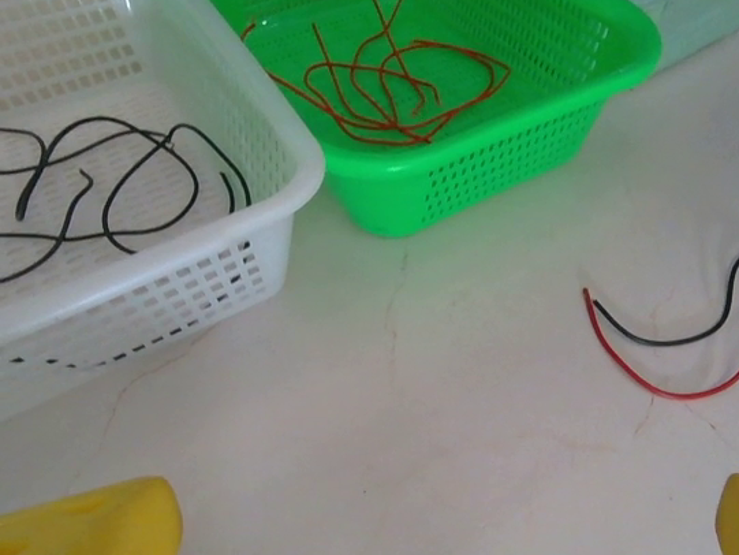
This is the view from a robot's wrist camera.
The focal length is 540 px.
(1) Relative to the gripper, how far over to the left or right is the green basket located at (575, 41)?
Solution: 10.1 cm right
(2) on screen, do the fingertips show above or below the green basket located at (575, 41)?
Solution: below
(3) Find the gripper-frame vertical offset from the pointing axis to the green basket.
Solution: 7.6 cm up
